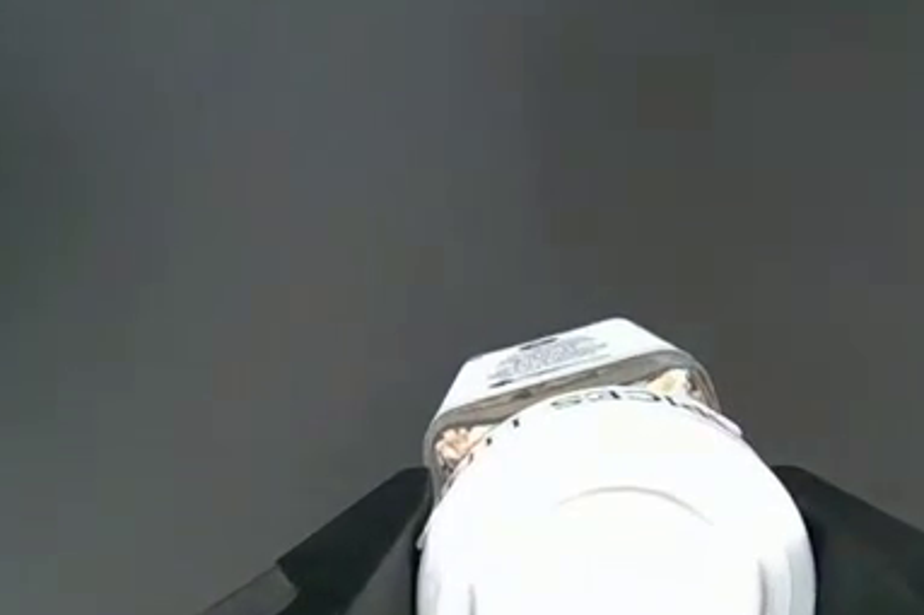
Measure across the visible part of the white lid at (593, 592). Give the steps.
Physical size ≈ 4.4 cm
Edge pixels: (420, 592), (814, 592)
Apparent size = 814 − 420 = 394 px
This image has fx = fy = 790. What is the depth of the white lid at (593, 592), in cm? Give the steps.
Depth = focal length × physical size / apparent size = 790 × 4.4 / 394 = 8.8 cm
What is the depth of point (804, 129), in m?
0.231
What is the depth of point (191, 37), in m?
0.227
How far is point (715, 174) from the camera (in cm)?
22.9
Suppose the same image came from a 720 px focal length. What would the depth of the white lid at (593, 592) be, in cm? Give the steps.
Depth = focal length × physical size / apparent size = 720 × 4.4 / 394 = 8.0 cm
